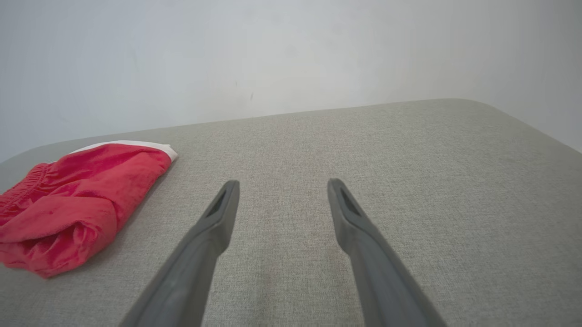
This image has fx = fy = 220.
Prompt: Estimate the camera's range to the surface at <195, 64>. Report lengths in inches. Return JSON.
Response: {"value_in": 21.8}

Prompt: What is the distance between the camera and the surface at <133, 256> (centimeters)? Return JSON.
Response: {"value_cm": 19.5}

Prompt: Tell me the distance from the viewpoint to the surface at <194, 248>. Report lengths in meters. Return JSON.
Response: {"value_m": 0.074}

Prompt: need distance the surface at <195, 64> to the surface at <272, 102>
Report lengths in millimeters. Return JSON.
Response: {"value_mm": 214}

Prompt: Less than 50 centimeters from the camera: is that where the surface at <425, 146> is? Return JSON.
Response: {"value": true}

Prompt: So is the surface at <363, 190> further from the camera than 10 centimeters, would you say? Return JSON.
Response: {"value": true}

